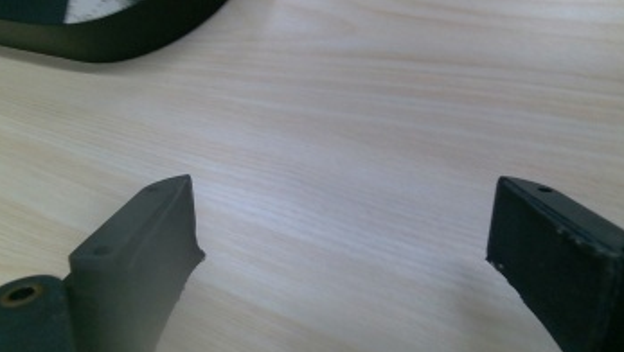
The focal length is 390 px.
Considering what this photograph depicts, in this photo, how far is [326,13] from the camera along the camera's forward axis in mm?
196

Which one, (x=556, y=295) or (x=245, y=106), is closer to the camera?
(x=556, y=295)

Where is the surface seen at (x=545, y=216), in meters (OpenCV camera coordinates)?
(0.047, 0.008, 0.079)

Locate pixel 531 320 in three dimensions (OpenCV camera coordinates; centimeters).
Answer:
(6.8, 4.5, 12.2)

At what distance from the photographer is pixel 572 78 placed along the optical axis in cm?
15.2

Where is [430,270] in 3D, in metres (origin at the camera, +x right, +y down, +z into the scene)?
(0.040, 0.032, 0.134)

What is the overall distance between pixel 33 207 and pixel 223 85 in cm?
10.9

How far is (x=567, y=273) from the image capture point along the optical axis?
0.240 ft

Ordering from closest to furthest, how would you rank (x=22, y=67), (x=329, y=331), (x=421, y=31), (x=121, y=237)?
(x=121, y=237), (x=329, y=331), (x=421, y=31), (x=22, y=67)

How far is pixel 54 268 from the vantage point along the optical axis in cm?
16.8

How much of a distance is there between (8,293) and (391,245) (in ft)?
0.36

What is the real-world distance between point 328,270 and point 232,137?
0.07m

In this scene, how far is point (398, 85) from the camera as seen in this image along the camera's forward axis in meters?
0.17

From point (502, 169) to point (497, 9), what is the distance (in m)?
0.08

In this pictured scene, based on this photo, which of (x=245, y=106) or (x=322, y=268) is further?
(x=245, y=106)

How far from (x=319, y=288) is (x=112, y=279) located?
87mm

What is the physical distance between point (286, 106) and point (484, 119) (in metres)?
0.08

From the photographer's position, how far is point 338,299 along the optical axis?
0.14m

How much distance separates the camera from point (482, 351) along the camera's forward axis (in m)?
0.12

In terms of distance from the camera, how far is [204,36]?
20.9cm

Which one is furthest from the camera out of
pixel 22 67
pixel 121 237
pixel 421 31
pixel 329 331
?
pixel 22 67

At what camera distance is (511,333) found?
122 millimetres

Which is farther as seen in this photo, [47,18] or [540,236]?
[47,18]
